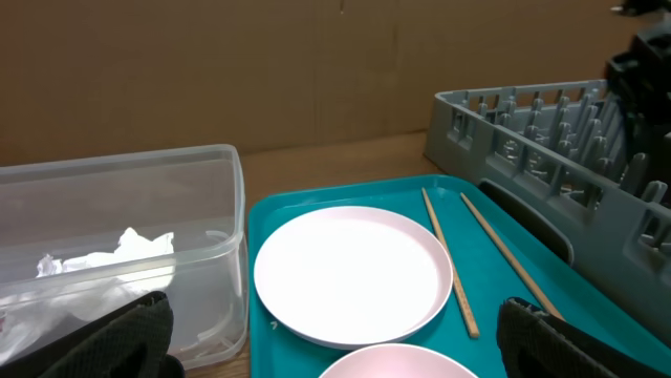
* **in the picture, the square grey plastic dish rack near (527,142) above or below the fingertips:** above
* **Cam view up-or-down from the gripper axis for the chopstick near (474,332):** down
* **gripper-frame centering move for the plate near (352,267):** 17 millimeters to the right / 149 millimeters down
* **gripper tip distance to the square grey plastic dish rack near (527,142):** 368 millimeters
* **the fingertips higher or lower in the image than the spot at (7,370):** higher
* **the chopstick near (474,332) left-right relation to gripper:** right
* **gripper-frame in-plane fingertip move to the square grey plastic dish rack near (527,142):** 215 millimeters to the right / 47 millimeters down
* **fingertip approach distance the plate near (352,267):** 204 millimeters
